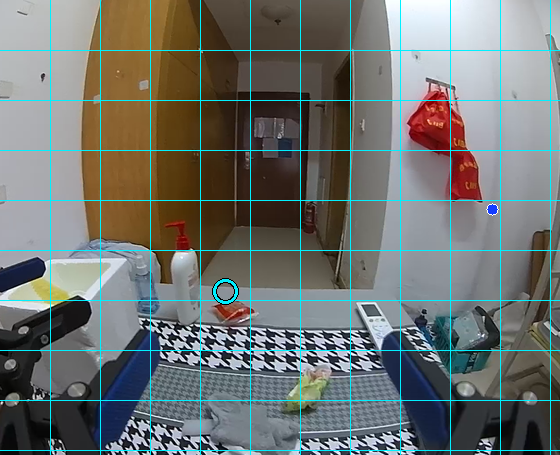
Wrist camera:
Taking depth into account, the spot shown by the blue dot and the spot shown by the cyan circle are 1.65m apart.
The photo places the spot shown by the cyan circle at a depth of 0.62m.
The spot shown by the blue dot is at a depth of 1.31m.
